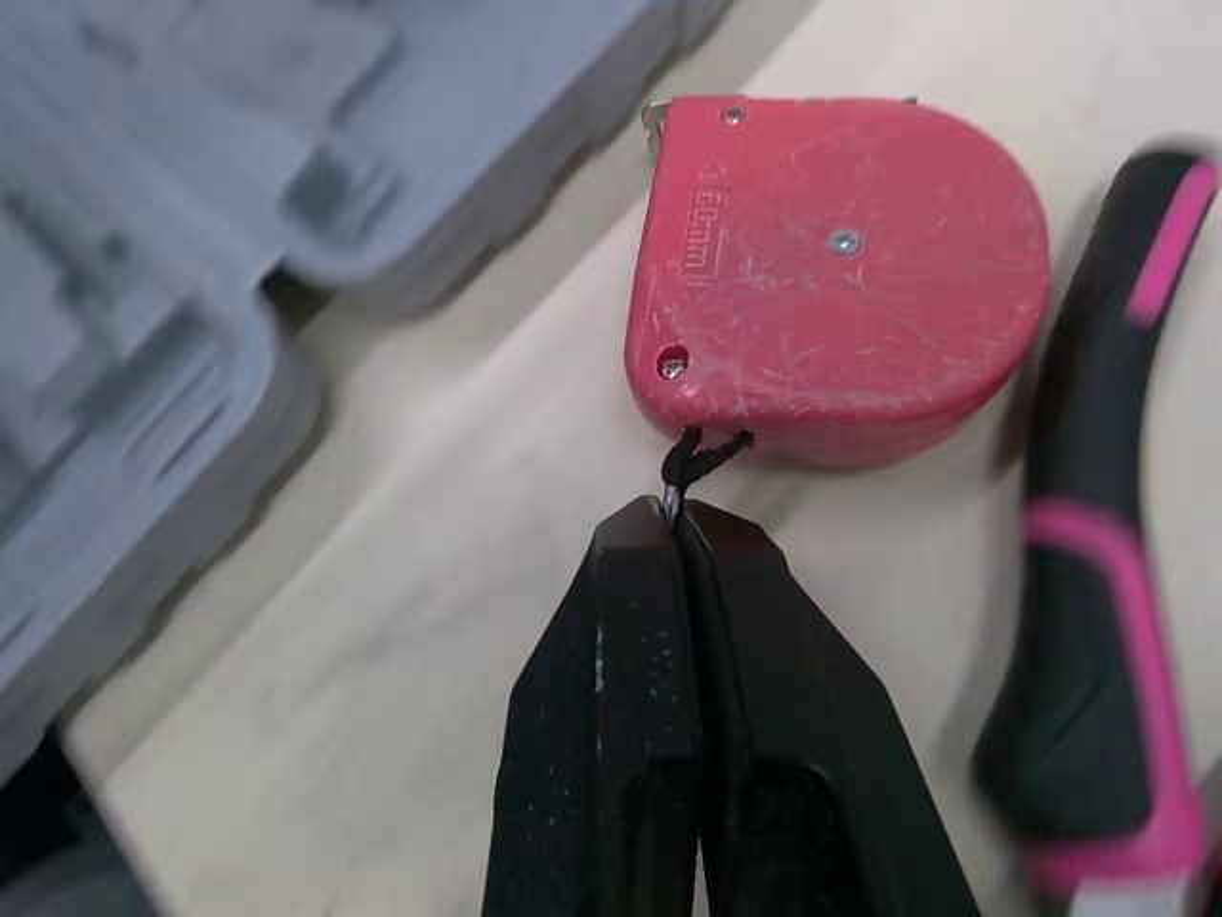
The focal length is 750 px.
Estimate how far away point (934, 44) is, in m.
0.13
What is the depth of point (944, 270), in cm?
10.0
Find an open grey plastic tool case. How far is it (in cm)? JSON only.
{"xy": [174, 285], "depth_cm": 13.3}
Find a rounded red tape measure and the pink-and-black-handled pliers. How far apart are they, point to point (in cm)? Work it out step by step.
Rounded red tape measure: pixel (839, 285), depth ~ 10.1 cm
Pink-and-black-handled pliers: pixel (1091, 610), depth ~ 9.1 cm
Difference in the image plane ~ 5.1 cm
Depth difference = 10.1 - 9.1 = 1.0 cm
Total distance = sqrt(difference in the image plane**2 + depth difference**2) = sqrt(5.1**2 + 1.0**2) = 5.2 cm
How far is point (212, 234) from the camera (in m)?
0.12
